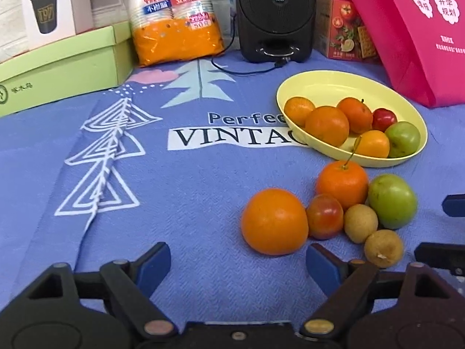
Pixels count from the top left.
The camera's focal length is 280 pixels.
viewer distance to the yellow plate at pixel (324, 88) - 34 centimeters
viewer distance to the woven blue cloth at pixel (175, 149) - 25 centimeters
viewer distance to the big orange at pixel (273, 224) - 16 centimeters
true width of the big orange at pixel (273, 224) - 4 centimeters
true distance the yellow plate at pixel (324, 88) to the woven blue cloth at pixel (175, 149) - 22 centimeters
